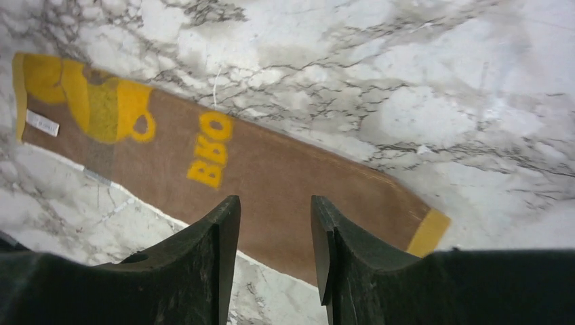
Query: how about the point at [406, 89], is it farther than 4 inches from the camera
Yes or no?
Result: yes
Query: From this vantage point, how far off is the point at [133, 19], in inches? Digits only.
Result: 12.1
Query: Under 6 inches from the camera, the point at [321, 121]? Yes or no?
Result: no
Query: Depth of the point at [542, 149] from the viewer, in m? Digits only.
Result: 0.200
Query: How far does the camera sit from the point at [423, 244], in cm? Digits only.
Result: 22.4
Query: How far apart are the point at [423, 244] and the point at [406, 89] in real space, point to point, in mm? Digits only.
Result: 120
